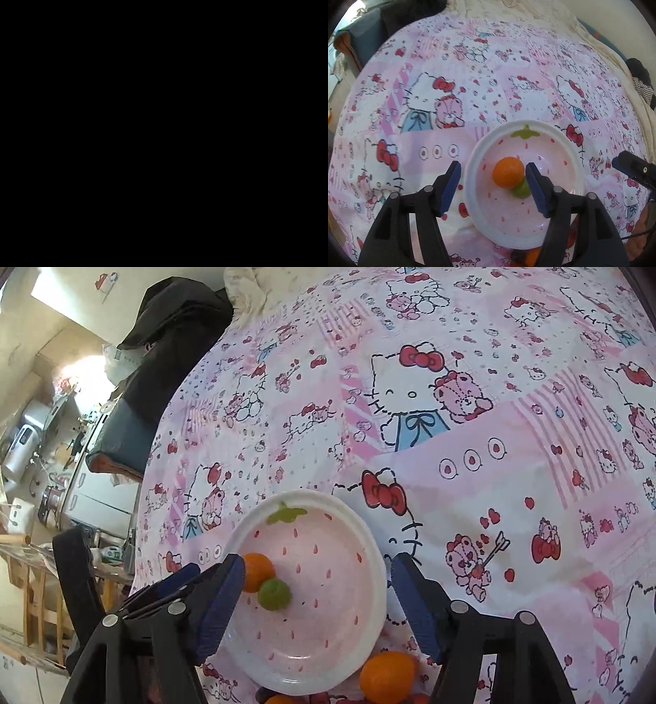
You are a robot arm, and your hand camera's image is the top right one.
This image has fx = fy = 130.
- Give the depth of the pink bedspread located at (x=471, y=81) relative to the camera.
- 0.223m.
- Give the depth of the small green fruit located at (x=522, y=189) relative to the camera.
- 0.151m.
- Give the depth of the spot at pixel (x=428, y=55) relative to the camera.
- 0.229m.
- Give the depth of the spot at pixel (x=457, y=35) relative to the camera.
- 0.299m.
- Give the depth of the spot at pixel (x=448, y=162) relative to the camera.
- 0.159m.
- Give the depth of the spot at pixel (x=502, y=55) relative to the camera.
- 0.285m.
